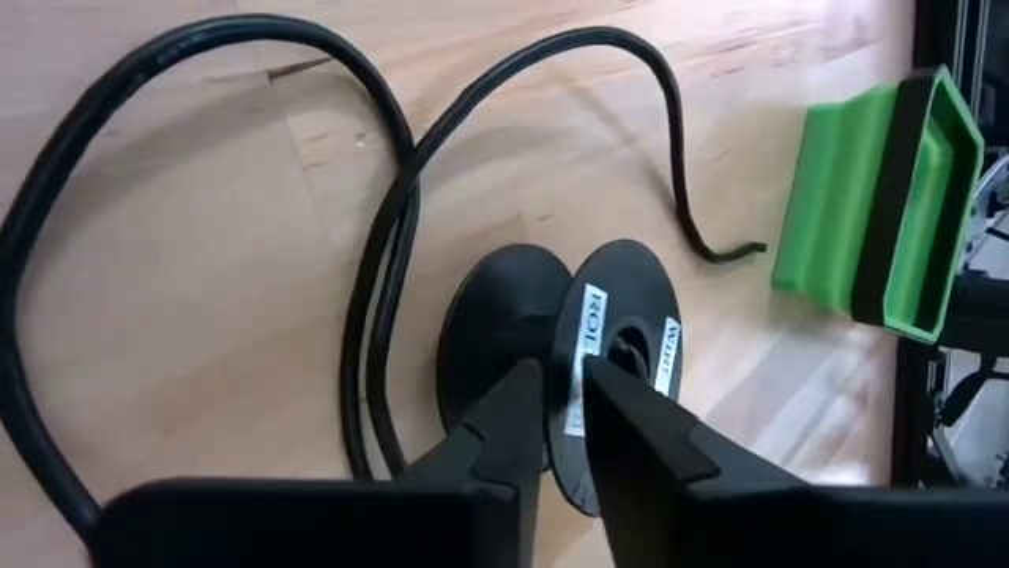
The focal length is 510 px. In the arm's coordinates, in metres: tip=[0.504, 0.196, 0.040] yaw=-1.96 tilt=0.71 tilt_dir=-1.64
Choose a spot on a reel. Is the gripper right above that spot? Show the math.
Reel: pixel (607, 341)
Going straight down, the gripper lands at: (447, 340)
Gap right in the picture ≈ 0.019 m
Gap up in the picture ≈ 0.004 m
Picture right, in the arm's axes = (cos(yaw), sin(yaw)) = (cos(-1.96), sin(-1.96)) = (-0.379, -0.925)
Picture up, in the arm's axes = (-sin(yaw), cos(yaw)) = (0.925, -0.379)
Move = gap right × picture right + gap up × picture up = 0.019 × (-0.379, -0.925) + 0.004 × (0.925, -0.379) = (-0.004, -0.019) m
New position = tip + move = (0.504, 0.196) + (-0.004, -0.019) = (0.500, 0.177) m
Length of the move = √((-0.004)² + (-0.019)²) = 0.019 m
Lined up (within 0.02 m)? 0.019 < 0.02, so yes
